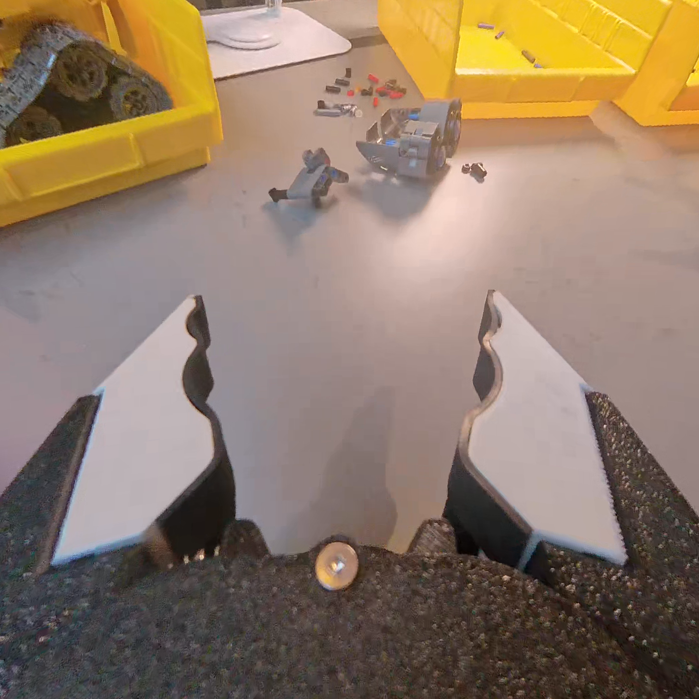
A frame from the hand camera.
Depth-wise, the grey desk seen at (336,261) exceeds the spot at (169,487) by 19.6 cm.
The spot at (607,341) and the grey desk seen at (336,261) sit about 18.9 cm from each other.
The distance from the camera to the spot at (648,113) is 39.6 cm.
The tracked yellow model seen at (24,45) and the yellow bin seen at (96,155) are 9.3 cm apart.
Of the spot at (621,135) and the yellow bin seen at (96,155), the one nearer the lens is the yellow bin seen at (96,155).
Of the spot at (57,340) and the spot at (607,341), the shallower in depth is the spot at (57,340).
Between the spot at (284,346) and the spot at (477,179), the one more in the foreground is the spot at (284,346).
